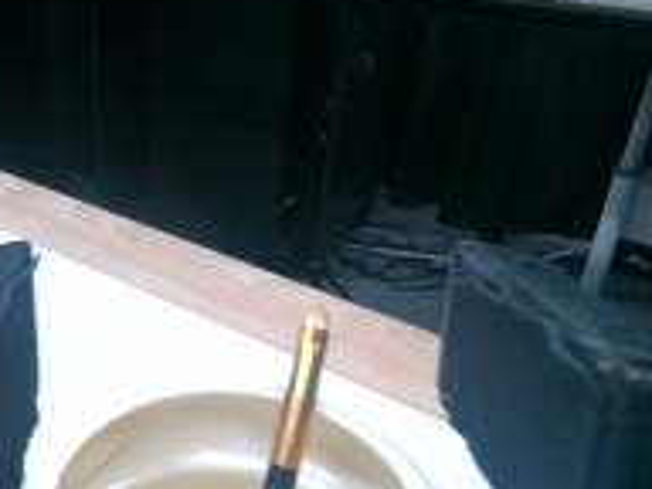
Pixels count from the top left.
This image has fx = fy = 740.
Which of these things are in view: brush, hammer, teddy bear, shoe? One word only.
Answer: Brush
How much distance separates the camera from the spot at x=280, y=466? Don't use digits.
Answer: Eighteen centimetres.
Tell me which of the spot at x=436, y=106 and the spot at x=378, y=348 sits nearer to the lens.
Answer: The spot at x=378, y=348.
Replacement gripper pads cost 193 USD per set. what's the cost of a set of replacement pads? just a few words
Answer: 193 USD
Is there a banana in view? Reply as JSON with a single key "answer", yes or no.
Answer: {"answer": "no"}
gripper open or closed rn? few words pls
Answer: It's open
